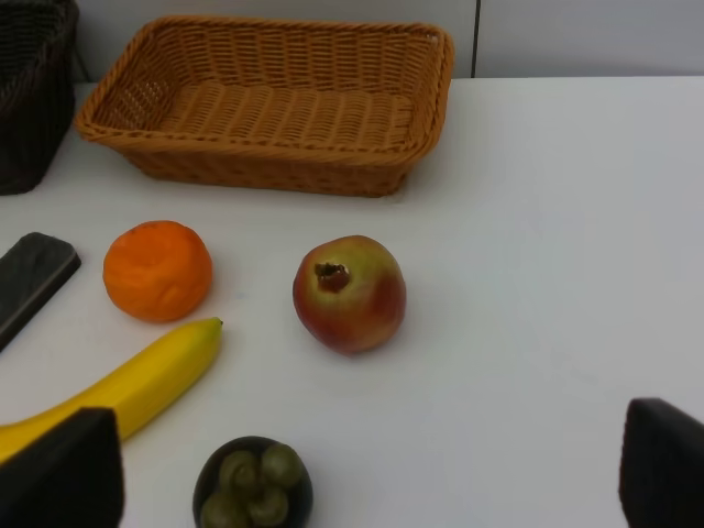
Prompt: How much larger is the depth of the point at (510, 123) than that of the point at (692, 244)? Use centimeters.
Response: The extra depth of the point at (510, 123) over the point at (692, 244) is 11.4 centimetres.

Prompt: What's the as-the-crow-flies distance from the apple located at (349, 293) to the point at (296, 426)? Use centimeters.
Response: In the real scene, the apple located at (349, 293) and the point at (296, 426) are separated by 9.4 centimetres, point to point.

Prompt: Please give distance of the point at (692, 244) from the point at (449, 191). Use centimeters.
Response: The 3D distance between the point at (692, 244) and the point at (449, 191) comes to 18.6 centimetres.

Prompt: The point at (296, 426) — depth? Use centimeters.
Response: By my estimate, the point at (296, 426) is 42.1 centimetres from the camera.

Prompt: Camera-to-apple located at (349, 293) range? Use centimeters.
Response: From where the picture was taken, the apple located at (349, 293) is about 39.7 centimetres away.

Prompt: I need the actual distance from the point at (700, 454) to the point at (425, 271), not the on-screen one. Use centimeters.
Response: Measured in 3D, the distance from the point at (700, 454) to the point at (425, 271) is 40.7 centimetres.

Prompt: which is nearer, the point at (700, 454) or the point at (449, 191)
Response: Between the point at (700, 454) and the point at (449, 191), the one closer to the camera is the point at (700, 454).

